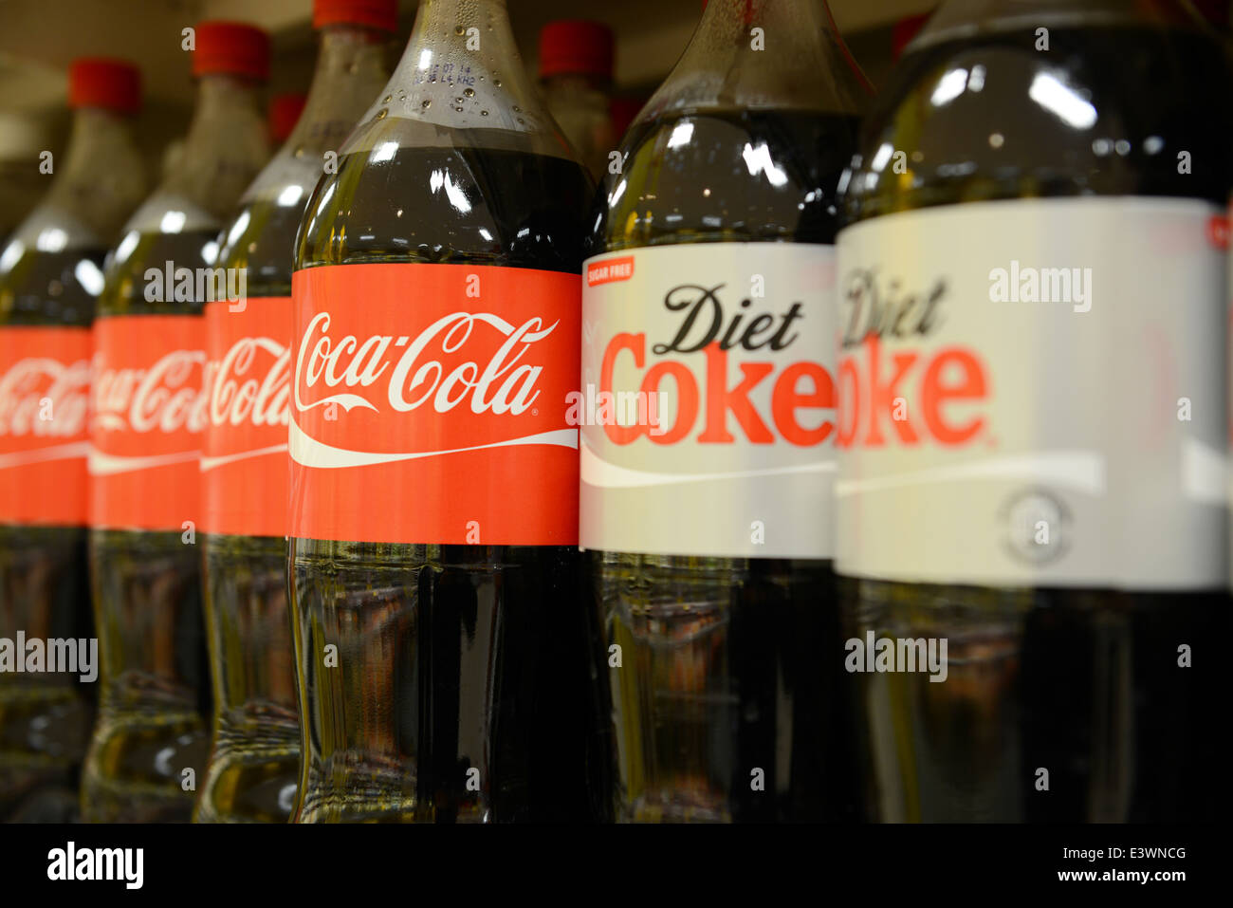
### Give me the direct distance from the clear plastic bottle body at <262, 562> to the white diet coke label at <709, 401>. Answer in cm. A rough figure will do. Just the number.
23

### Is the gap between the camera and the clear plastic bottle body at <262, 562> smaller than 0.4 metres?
no

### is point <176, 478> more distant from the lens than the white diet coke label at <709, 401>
yes

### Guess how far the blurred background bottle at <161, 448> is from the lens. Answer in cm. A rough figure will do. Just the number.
80

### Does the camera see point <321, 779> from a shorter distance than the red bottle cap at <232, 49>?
yes

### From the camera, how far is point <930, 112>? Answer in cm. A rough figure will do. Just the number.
57

